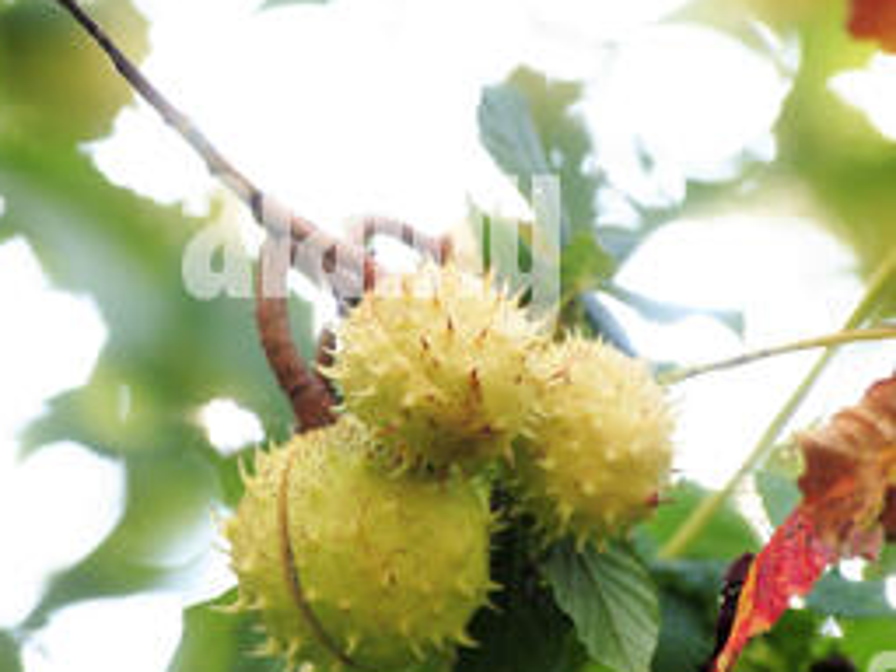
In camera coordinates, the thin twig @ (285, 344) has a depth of 59.9 cm.
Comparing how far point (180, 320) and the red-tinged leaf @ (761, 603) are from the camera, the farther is point (180, 320).
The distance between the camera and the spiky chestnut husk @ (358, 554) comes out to 57.4 cm.
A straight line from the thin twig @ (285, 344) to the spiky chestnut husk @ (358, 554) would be 5.3 cm long.
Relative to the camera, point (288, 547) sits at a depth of 57.9 cm.
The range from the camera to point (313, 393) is 60.8 cm.
